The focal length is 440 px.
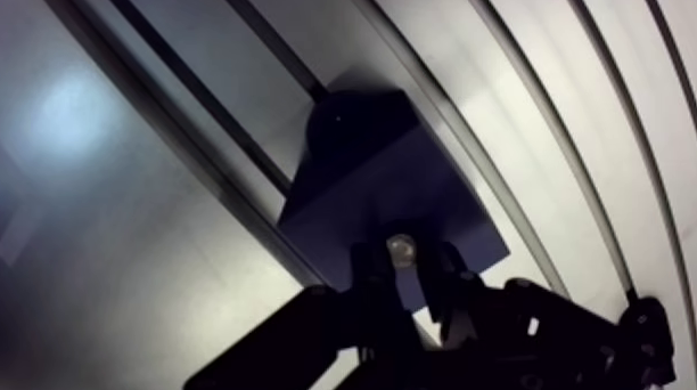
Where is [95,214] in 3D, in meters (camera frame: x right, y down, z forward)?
(-0.163, 0.012, 0.249)

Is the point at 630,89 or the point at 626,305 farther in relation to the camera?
the point at 626,305

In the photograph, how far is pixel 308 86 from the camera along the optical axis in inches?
9.12

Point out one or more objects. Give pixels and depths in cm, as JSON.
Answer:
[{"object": "dark block", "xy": [382, 186], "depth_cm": 17.6}]

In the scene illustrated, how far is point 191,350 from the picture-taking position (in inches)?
11.65

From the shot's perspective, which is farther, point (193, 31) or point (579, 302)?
point (579, 302)

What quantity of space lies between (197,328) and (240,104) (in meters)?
0.16

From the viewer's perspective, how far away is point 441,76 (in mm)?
223

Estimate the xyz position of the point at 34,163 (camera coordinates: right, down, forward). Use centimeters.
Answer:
(-20.6, -2.2, 23.4)

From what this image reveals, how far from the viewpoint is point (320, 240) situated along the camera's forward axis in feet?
0.61

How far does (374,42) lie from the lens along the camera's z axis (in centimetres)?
21.7

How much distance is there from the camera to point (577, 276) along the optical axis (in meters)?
0.27

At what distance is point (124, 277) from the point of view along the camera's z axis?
10.58 inches

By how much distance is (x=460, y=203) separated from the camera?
17.8 centimetres

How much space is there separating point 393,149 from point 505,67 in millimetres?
98

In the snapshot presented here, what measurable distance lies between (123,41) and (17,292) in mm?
233

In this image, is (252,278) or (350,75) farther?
(252,278)

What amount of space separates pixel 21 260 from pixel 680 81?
48.7 centimetres
